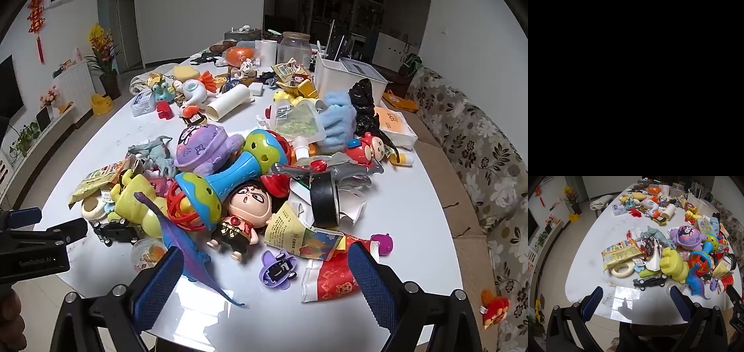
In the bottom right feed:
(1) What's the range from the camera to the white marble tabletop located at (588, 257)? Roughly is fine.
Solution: 24 cm
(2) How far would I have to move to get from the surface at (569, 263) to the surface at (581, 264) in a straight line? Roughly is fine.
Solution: 129 cm
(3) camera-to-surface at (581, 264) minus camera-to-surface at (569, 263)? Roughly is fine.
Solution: -86 cm
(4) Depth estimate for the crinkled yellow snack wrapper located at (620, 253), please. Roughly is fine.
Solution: 20 cm
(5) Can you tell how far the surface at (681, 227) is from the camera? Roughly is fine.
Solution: 18 cm
